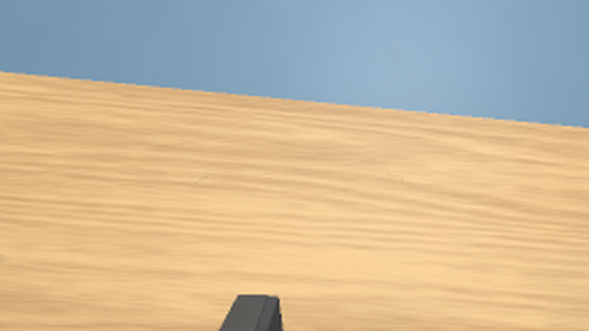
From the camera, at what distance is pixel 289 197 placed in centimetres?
25.3

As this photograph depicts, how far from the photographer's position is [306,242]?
9.63 inches

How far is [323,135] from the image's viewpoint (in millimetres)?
263

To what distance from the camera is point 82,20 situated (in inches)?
11.86

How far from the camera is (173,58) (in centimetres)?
28.8
